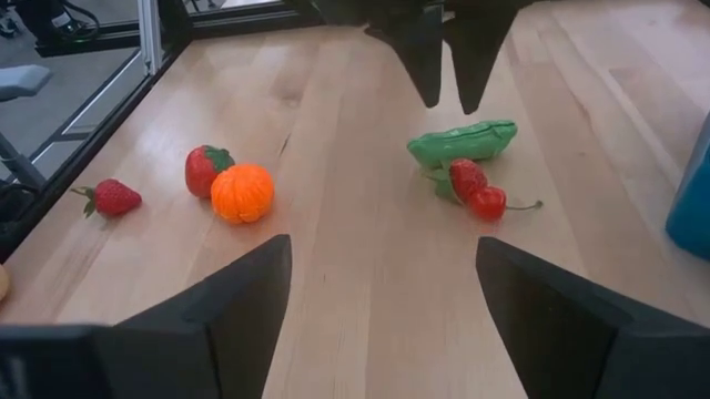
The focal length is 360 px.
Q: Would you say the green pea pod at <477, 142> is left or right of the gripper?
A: Right
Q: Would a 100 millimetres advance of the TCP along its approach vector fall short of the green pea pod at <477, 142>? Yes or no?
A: Yes
